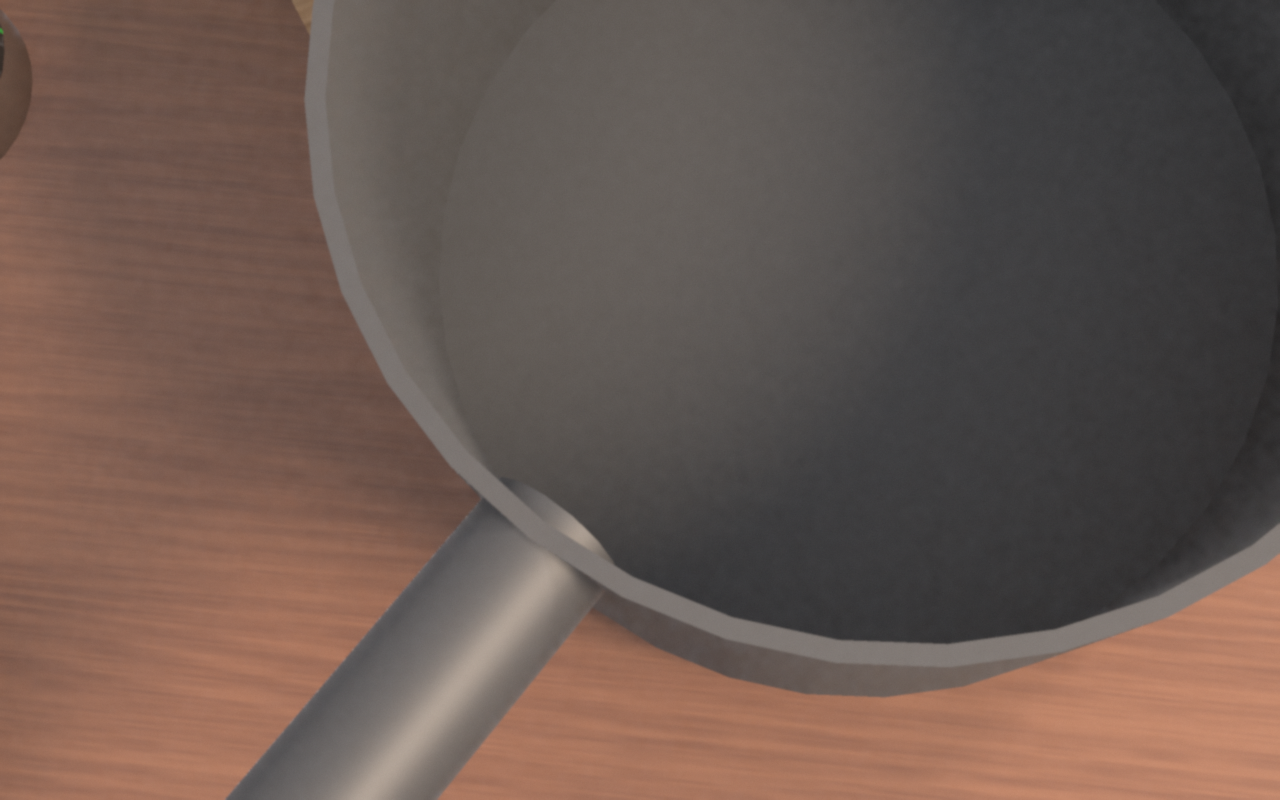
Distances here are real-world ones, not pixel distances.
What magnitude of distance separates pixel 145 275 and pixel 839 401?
13.7 cm

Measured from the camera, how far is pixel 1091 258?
13.58 inches

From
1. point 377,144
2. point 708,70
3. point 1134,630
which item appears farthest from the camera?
point 708,70

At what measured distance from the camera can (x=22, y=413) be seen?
13.83 inches

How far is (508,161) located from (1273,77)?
143 mm

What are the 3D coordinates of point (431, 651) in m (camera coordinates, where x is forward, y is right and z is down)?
(0.239, -0.027, 0.033)

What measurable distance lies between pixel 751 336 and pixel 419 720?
0.130m

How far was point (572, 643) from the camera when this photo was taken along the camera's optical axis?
0.337 metres

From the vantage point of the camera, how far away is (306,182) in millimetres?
360

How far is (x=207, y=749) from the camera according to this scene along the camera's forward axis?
13.20 inches

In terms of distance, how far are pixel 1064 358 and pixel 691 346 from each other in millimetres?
70

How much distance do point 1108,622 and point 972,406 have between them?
10.4cm

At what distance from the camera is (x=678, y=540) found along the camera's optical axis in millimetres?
336

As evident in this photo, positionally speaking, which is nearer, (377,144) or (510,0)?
(377,144)

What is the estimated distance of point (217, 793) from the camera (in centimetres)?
33.3

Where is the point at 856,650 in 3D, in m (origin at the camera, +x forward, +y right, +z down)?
(0.240, 0.029, 0.033)

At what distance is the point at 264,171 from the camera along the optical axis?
36.1 cm

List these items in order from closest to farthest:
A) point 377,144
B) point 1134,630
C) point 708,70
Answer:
point 377,144, point 1134,630, point 708,70

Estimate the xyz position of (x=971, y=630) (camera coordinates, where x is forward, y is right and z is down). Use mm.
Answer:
(330, 60, 42)

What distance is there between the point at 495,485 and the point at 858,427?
0.362 ft

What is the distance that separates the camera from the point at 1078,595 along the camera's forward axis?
33.1cm

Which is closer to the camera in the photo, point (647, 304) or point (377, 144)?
point (377, 144)

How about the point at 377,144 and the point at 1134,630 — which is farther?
the point at 1134,630
